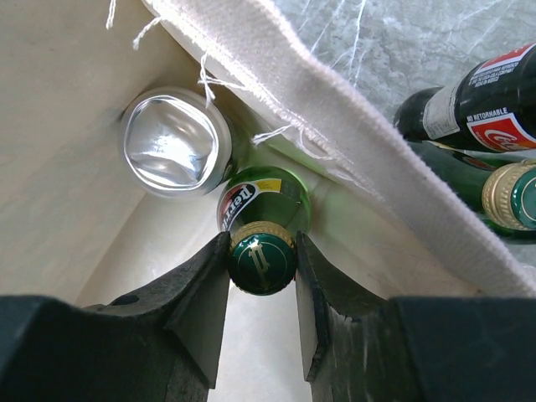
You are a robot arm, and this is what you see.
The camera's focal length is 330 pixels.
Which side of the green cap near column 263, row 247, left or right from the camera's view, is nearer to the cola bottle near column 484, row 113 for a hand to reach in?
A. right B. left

A

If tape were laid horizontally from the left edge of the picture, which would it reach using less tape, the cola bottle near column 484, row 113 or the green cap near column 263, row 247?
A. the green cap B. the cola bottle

A

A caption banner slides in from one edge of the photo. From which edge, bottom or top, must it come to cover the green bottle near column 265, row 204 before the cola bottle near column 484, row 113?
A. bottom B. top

A

